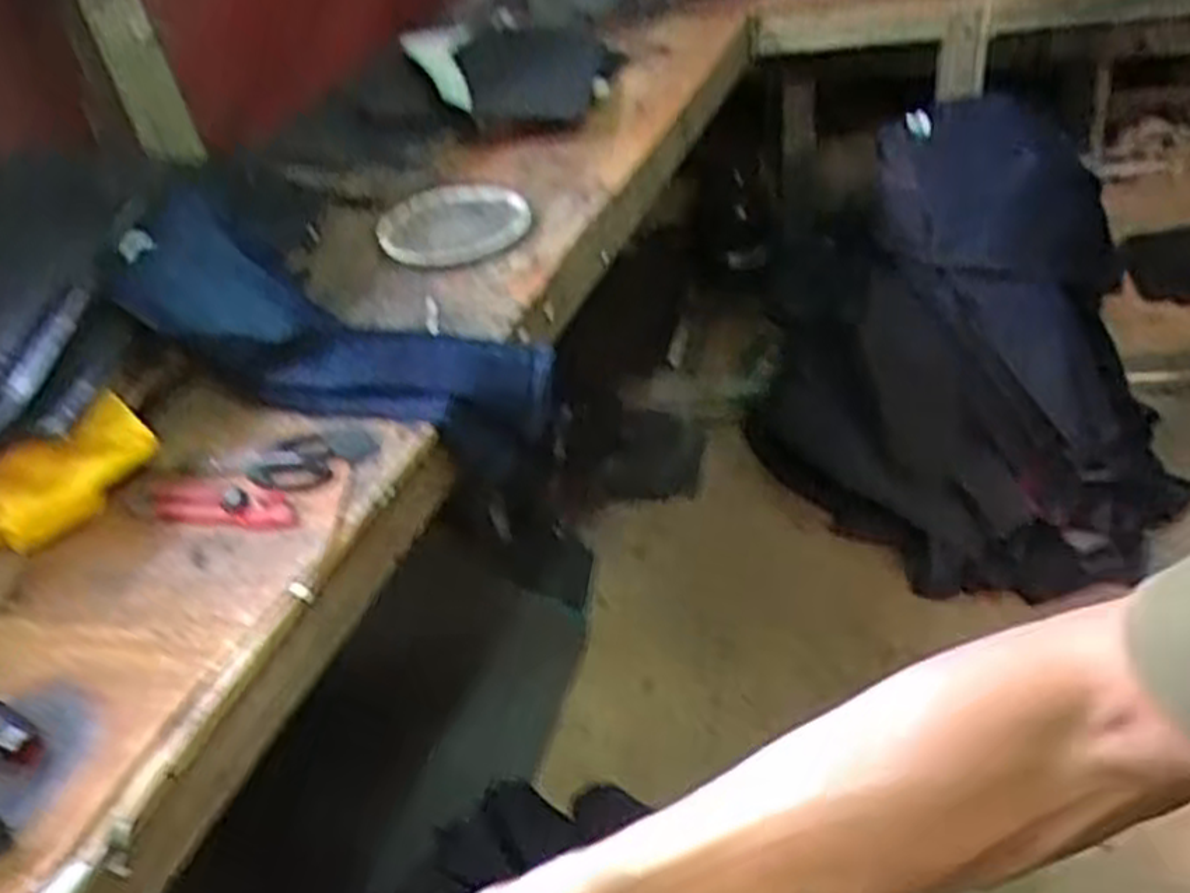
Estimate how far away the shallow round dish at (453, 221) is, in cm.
132.0
